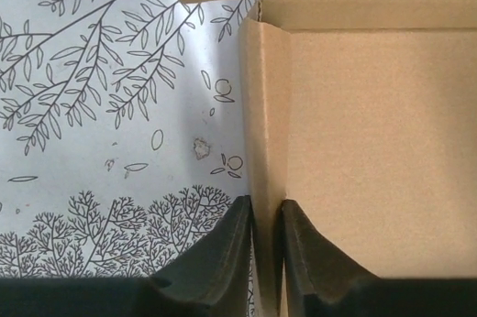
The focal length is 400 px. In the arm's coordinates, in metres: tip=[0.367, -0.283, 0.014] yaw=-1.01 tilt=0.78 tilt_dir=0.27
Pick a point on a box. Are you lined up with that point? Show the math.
Box: at (449, 51)
Going straight down, the gripper lands at: (269, 206)
Error right in the image ~ 0.077 m
Error up in the image ~ 0.060 m
Image right, in the arm's axes = (cos(yaw), sin(yaw)) = (cos(-1.01), sin(-1.01)) = (0.532, -0.847)
Image up, in the arm's axes = (-sin(yaw), cos(yaw)) = (0.847, 0.532)
Move = error right * image right + error up * image up = 0.077 * (0.532, -0.847) + 0.060 * (0.847, 0.532) = (0.092, -0.033) m
Target = tip + move = (0.367, -0.283) + (0.092, -0.033) = (0.459, -0.316) m
Distance to move = sqrt(0.092**2 + (-0.033)**2) = 0.098 m
Lined up (within 0.02 m)? 0.098 >= 0.02, so no
